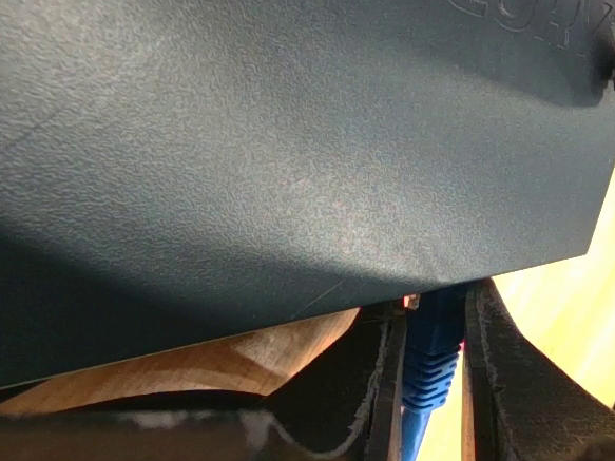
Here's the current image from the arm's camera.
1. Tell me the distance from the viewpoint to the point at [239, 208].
The distance between the lens and the point at [239, 208] is 79 millimeters.
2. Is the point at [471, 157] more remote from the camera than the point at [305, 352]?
No.
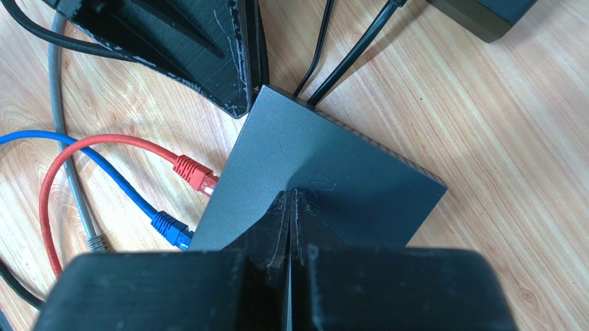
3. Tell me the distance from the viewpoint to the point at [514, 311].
The distance between the lens and the point at [514, 311] is 153 millimeters.
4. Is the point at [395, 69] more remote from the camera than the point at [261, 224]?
Yes.
